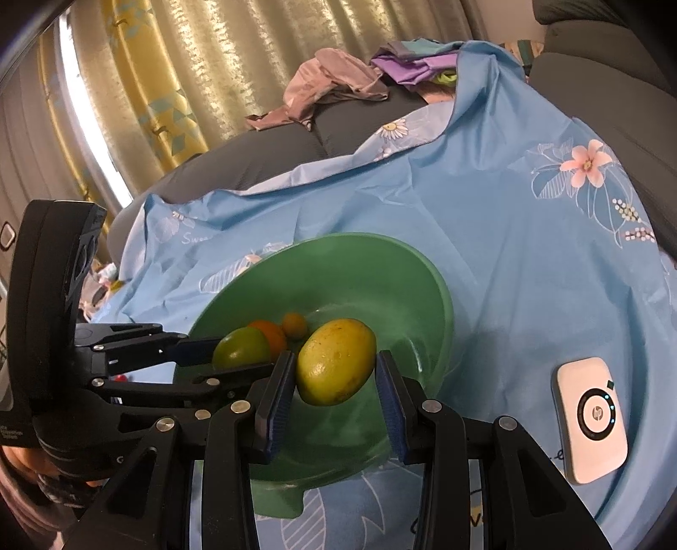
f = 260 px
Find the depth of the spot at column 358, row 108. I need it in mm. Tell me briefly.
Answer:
Its depth is about 496 mm.
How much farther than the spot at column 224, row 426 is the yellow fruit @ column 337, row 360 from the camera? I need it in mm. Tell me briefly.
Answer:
42 mm more distance.
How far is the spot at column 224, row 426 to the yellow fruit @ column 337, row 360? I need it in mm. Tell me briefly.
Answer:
About 55 mm, straight-line.
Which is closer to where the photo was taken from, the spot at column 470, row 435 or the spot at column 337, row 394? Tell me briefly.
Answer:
Pretty sure it's the spot at column 470, row 435.
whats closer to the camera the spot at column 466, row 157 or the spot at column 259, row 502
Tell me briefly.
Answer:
That would be the spot at column 259, row 502.
